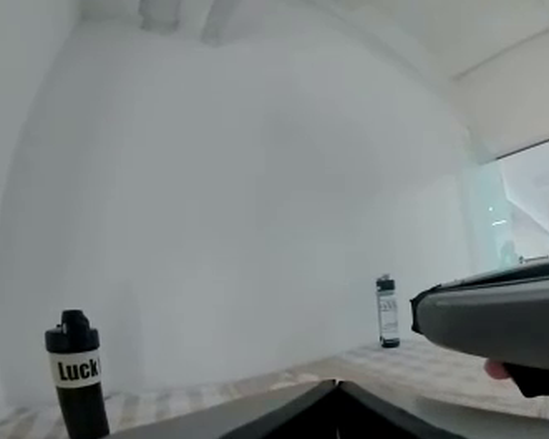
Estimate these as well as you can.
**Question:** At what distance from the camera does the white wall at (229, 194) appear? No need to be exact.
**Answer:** 739 mm

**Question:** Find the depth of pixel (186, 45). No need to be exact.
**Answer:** 813 mm

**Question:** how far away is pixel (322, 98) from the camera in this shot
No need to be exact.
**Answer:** 1008 mm

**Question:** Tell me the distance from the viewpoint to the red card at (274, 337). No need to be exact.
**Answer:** No red card in view

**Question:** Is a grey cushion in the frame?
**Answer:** No

